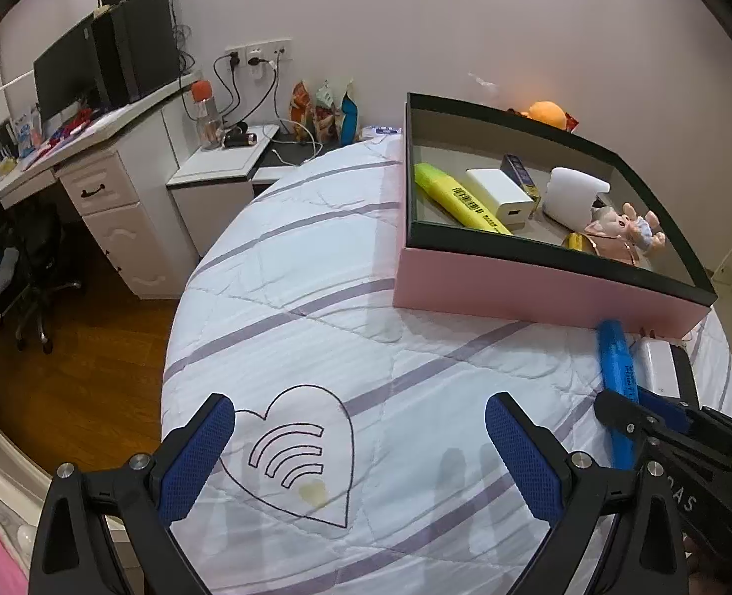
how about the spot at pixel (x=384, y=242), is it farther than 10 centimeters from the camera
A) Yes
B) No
A
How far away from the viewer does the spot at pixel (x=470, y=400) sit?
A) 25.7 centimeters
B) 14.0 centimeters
B
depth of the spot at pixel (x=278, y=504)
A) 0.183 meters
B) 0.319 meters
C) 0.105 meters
C
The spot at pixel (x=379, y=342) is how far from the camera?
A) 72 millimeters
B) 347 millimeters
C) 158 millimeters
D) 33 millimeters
C
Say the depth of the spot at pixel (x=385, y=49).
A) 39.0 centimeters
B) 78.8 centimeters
B
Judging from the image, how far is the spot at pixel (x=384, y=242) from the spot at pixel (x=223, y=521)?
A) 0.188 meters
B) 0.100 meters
A
